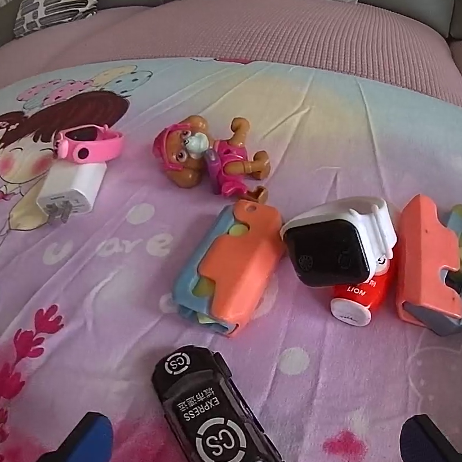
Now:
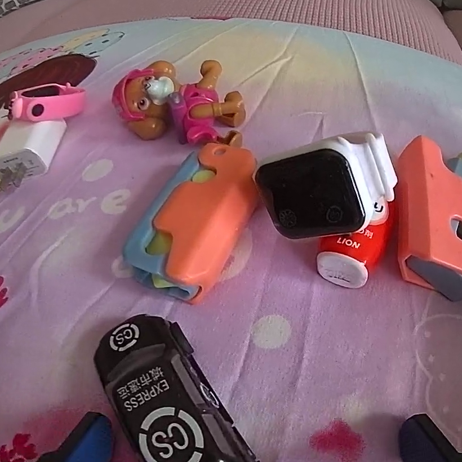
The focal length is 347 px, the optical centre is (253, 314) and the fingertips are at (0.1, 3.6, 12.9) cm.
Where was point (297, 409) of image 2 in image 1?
[313, 422]
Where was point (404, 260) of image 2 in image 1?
[401, 303]
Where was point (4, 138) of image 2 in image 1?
[49, 175]
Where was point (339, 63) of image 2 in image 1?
[351, 114]
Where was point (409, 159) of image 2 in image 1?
[409, 216]
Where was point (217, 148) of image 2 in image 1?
[249, 205]
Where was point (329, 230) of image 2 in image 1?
[340, 279]
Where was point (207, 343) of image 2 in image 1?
[241, 369]
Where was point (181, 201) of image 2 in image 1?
[221, 252]
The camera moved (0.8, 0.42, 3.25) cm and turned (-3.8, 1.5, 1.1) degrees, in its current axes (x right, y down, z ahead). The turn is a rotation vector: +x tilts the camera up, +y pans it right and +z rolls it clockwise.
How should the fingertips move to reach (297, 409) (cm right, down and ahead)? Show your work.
Same point in image 1: (313, 422)
Lens distortion: too large to triangulate
Depth ~ 11.3 cm
Right of the camera = (x - centre x) * depth / focal length = (297 - 253) * 11.3 / 347 = 1.4 cm
Down from the camera = (y - centre y) * depth / focal length = (409 - 314) * 11.3 / 347 = 3.1 cm
From the fingertips = (right, down, depth) - fingertips = (1.4, 3.1, 11.3) - (0.1, 3.6, 12.9) = (1.3, -0.5, -1.6) cm
Between the fingers? yes
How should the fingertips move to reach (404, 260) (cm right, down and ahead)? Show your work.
Same point in image 1: (401, 303)
Lens distortion: too large to triangulate
Depth ~ 12.2 cm
Right of the camera ~ 5.7 cm
Down from the camera ~ -2.1 cm
From the fingertips = (right, down, depth) - fingertips = (5.7, -2.1, 12.2) - (0.1, 3.6, 12.9) = (5.6, -5.7, -0.7) cm
Between the fingers? no
